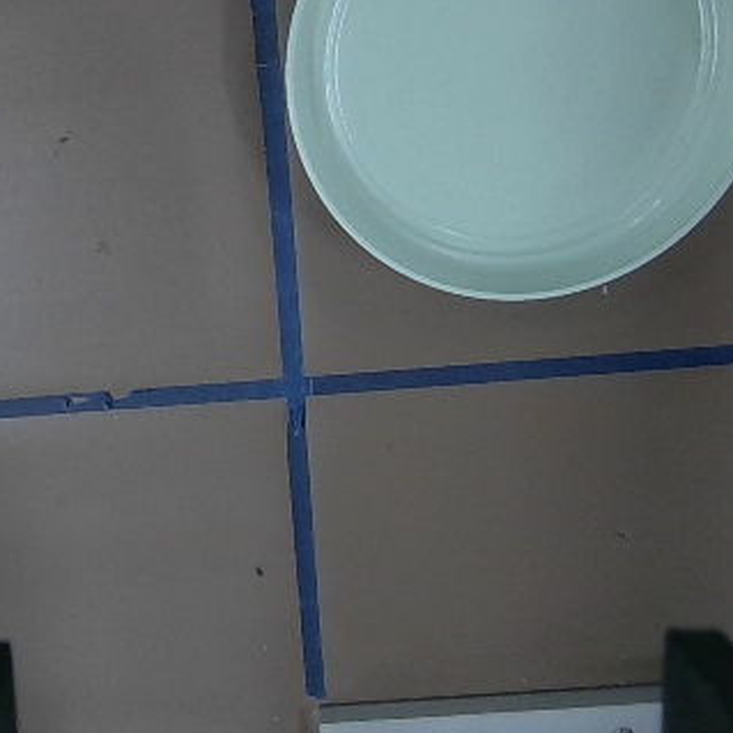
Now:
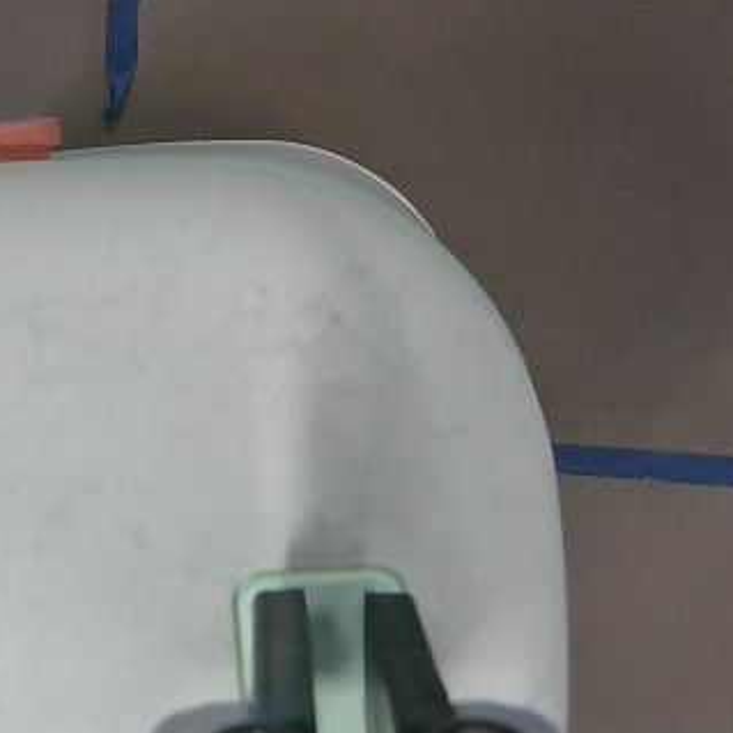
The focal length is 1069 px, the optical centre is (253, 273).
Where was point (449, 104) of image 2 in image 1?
out of view
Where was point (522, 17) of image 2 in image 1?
out of view
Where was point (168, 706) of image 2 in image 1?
out of view
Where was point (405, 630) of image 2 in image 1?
on the gripper
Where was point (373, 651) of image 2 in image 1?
on the gripper
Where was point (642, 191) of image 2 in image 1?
out of view
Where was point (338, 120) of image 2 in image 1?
out of view
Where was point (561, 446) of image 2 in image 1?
out of view
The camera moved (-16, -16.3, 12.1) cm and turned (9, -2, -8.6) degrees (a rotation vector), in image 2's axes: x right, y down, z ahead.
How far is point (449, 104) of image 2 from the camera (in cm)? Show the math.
In image 1: out of view, so can't triangulate
Depth by eye ≈ 32.7 cm
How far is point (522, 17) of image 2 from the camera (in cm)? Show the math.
In image 1: out of view, so can't triangulate
Depth by eye ≈ 32.1 cm
